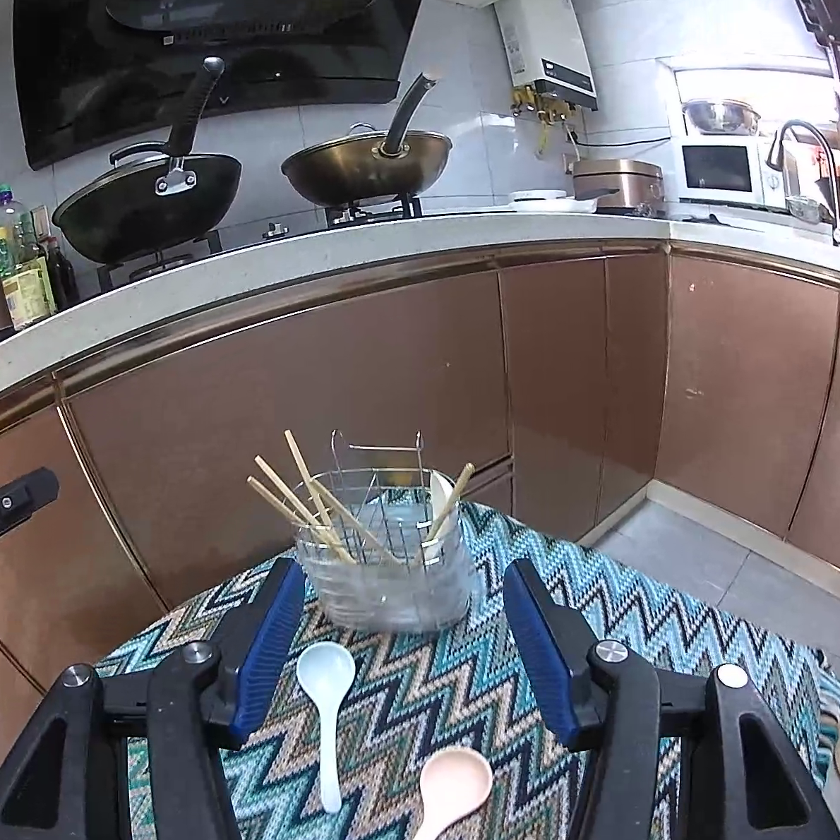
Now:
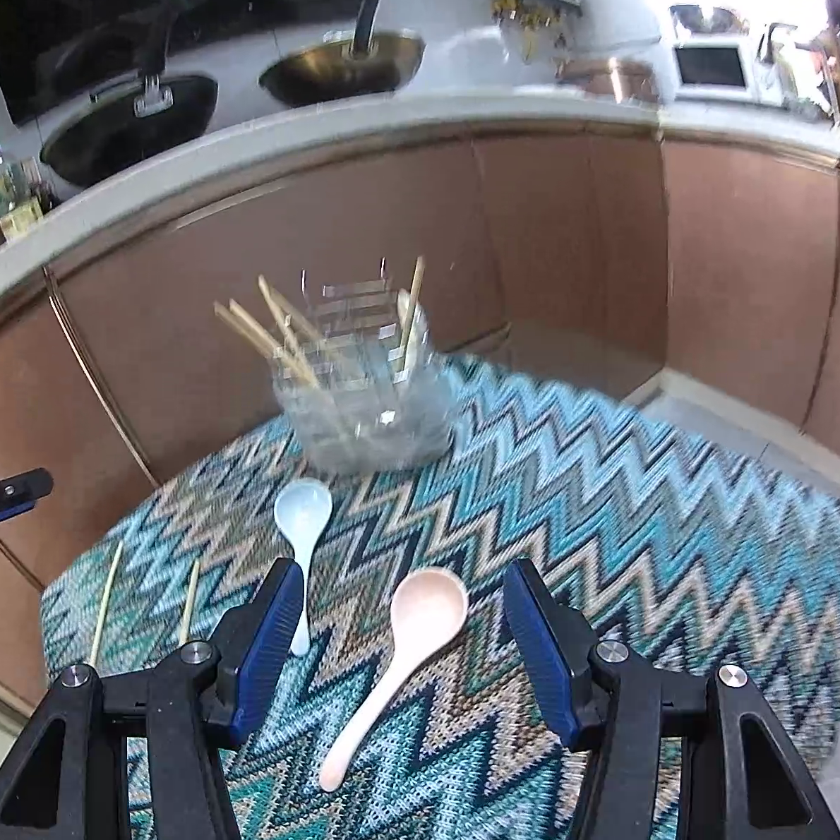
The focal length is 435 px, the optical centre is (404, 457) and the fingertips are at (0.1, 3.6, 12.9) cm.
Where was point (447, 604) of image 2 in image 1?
[472, 778]
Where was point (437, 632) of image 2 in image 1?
[463, 800]
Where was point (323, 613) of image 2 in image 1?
[352, 775]
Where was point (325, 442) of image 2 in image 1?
[347, 605]
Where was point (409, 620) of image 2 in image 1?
[437, 790]
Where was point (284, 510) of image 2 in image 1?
[306, 670]
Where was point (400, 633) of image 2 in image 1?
[429, 800]
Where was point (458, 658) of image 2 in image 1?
[480, 819]
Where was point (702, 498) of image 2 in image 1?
[698, 662]
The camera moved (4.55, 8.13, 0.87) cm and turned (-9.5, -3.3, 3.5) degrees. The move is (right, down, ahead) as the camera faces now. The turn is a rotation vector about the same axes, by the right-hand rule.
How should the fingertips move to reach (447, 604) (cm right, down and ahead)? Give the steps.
In image 1: (472, 778)
Lens distortion: too large to triangulate
Estimated depth ≈ 24.8 cm
Right of the camera ≈ 2.5 cm
Down from the camera ≈ 8.8 cm
Offset = (right, down, depth) - fingertips = (2.5, 8.8, 24.8) - (0.1, 3.6, 12.9) = (2.4, 5.2, 11.9) cm
If I closed now, would that point be between the fingertips? no
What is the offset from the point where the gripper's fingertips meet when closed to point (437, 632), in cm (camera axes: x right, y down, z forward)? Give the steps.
In image 1: (463, 800)
Lens distortion: too large to triangulate
Estimated depth ≈ 24.1 cm
Right of the camera ≈ 1.9 cm
Down from the camera ≈ 10.3 cm
Offset = (right, down, depth) - fingertips = (1.9, 10.3, 24.1) - (0.1, 3.6, 12.9) = (1.8, 6.7, 11.2) cm
If I closed now, would that point be between the fingertips? no
